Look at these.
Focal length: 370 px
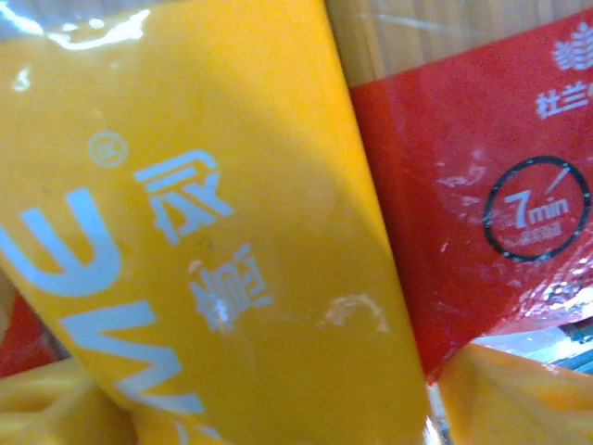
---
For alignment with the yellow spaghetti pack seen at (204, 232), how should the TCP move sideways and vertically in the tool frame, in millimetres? 14 millimetres left and 47 millimetres up
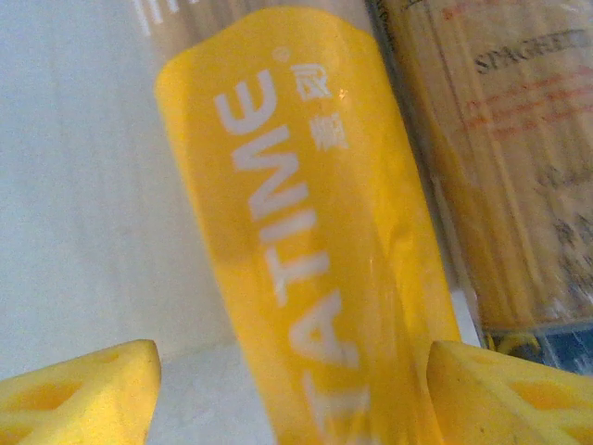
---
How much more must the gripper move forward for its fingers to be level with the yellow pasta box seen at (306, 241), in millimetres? 7 millimetres
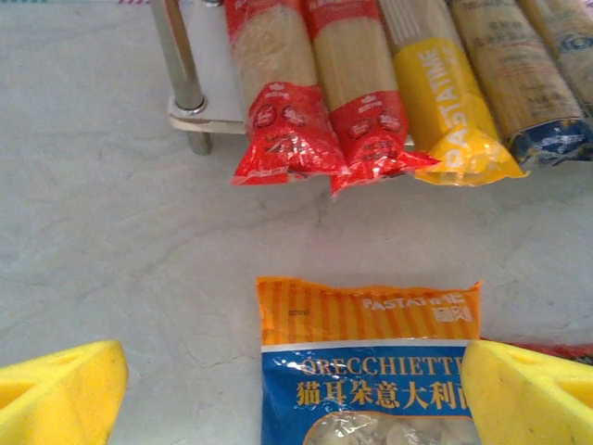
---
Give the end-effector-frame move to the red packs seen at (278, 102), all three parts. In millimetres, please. 10 millimetres left, 35 millimetres up and 212 millimetres forward
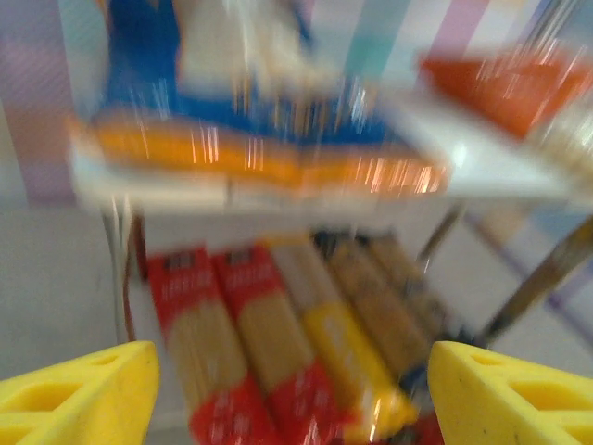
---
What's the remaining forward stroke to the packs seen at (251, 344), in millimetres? 236 millimetres
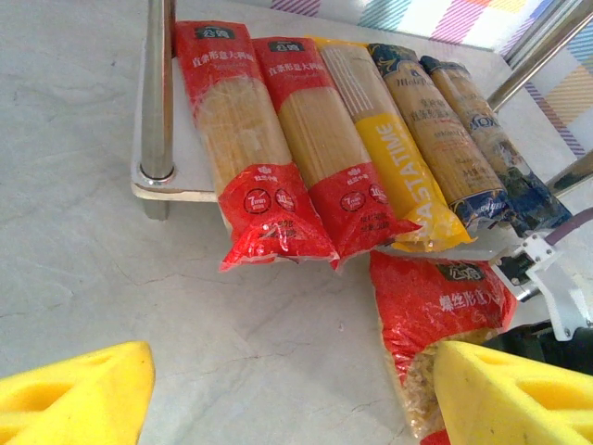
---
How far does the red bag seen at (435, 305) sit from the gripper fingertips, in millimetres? 278 millimetres
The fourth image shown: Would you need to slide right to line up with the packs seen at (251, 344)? no
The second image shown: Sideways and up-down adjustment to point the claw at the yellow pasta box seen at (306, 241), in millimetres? 3 millimetres right and 31 millimetres up
